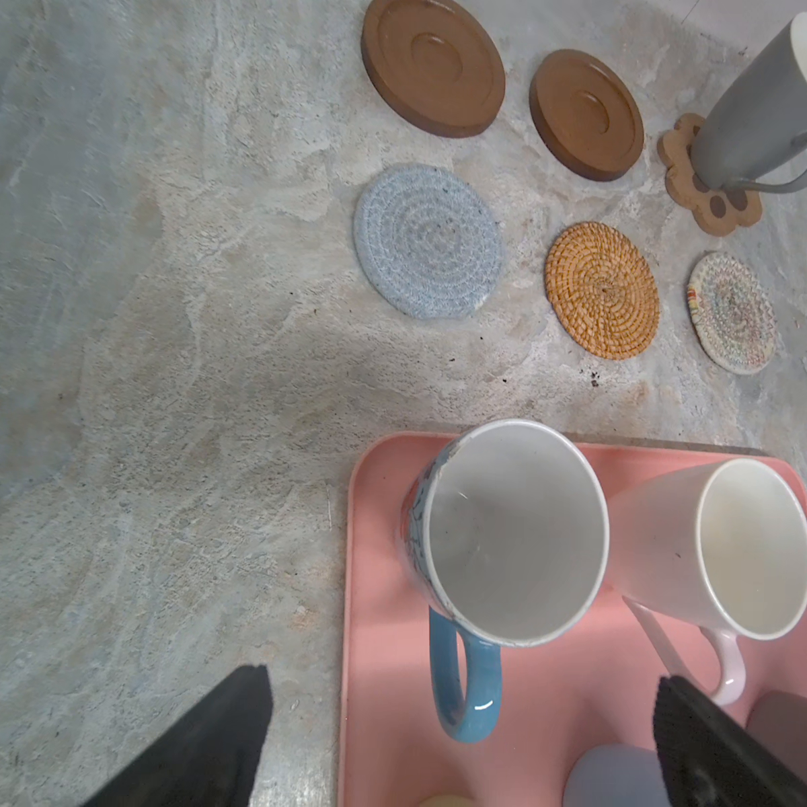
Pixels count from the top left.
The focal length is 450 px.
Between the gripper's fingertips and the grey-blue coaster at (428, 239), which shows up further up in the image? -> The grey-blue coaster at (428, 239) is further up in the image.
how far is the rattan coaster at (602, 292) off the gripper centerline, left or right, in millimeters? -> Roughly 115mm right for the rattan coaster at (602, 292).
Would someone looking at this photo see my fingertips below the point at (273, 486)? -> Yes.
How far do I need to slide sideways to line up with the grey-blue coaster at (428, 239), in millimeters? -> Looks like 20mm left.
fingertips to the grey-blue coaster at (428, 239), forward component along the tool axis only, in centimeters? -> That'd be 26.6cm.
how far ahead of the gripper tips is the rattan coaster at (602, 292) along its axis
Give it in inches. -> Roughly 11.9in ahead of the tips.
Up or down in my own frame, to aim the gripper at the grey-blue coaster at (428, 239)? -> You'd move up.
